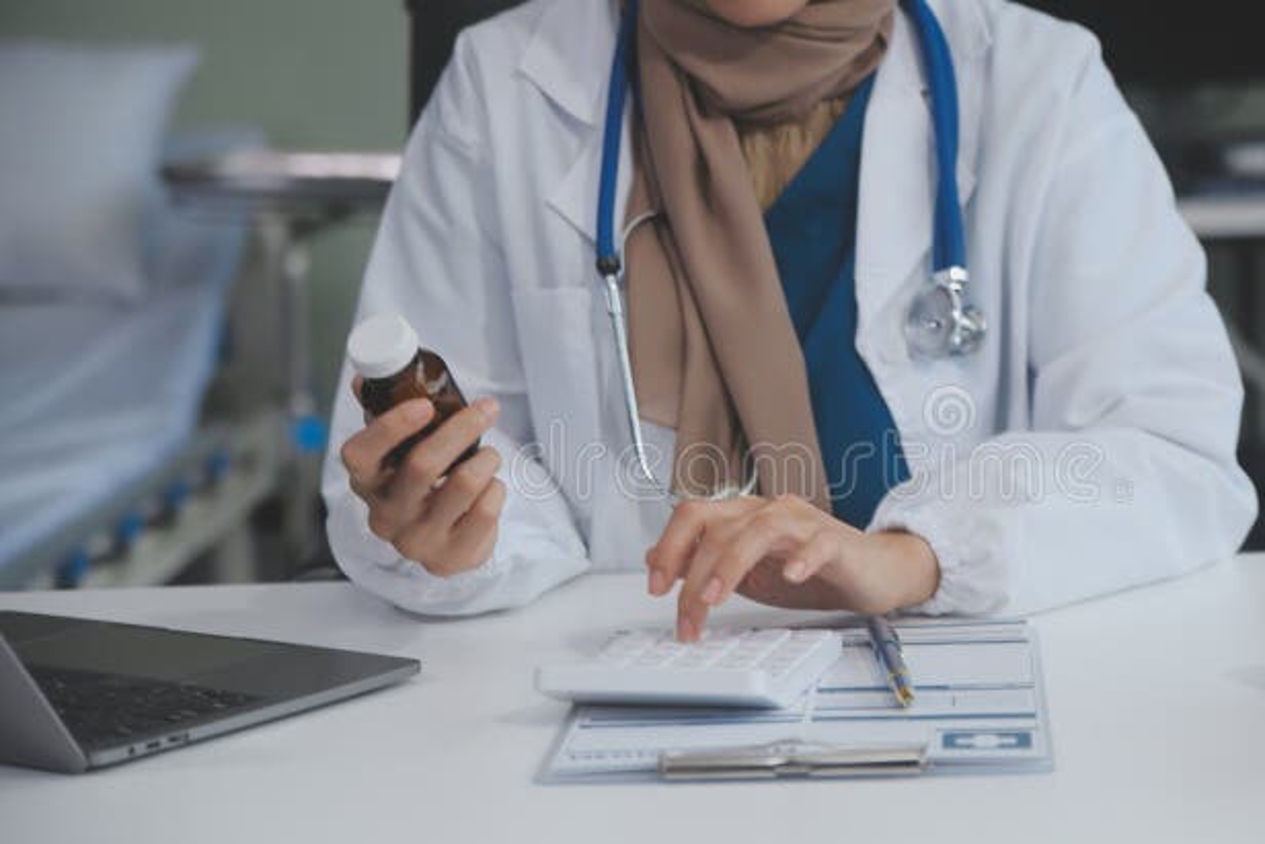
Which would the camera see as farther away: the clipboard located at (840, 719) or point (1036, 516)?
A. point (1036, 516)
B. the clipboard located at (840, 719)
A
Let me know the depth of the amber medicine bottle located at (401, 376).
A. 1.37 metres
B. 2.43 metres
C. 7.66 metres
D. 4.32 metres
A
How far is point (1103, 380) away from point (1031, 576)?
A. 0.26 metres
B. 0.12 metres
A
